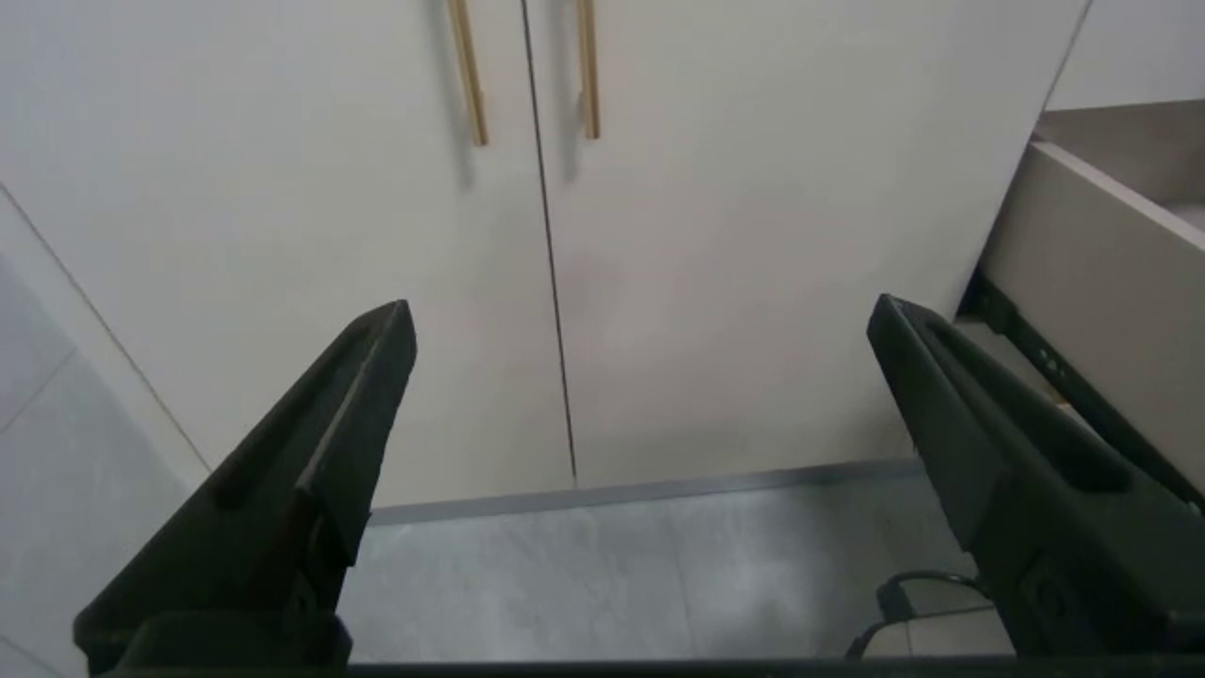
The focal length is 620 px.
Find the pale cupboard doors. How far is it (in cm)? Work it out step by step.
Position in the image: (755, 283)
Endpoints: (556, 242), (981, 242)
Apparent size = 981 - 556 = 425 px
Actual size ~ 39.6 cm
Distance = focal length * actual size / apparent size = 620 * 39.6 / 425 = 57.8 cm
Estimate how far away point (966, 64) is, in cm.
46.1
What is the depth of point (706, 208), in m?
0.52
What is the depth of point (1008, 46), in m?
0.46
